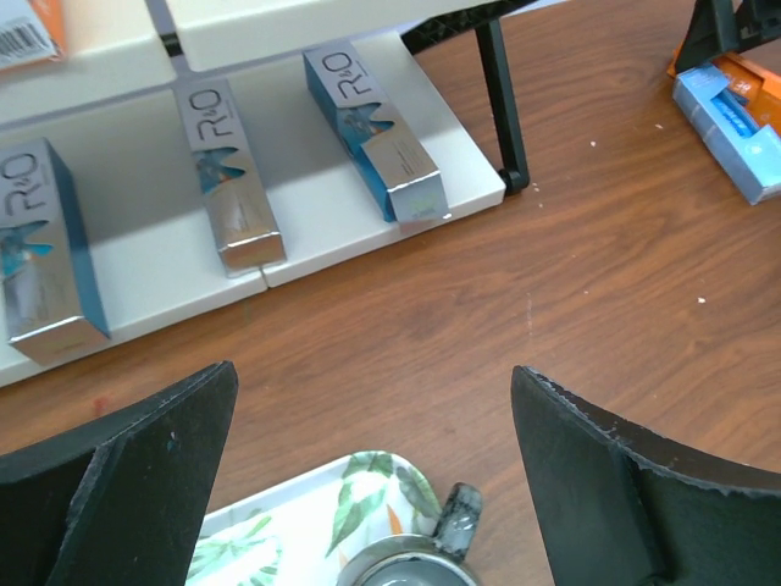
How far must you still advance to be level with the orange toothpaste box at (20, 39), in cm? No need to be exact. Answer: 11 centimeters
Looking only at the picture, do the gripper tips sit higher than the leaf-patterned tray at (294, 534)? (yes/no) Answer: Yes
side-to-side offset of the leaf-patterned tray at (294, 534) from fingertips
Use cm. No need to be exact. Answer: Left by 6 centimeters
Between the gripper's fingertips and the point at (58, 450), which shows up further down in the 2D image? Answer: The point at (58, 450)
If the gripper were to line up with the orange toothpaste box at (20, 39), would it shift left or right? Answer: Left
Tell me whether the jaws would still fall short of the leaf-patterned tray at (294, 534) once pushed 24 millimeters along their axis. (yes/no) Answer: No
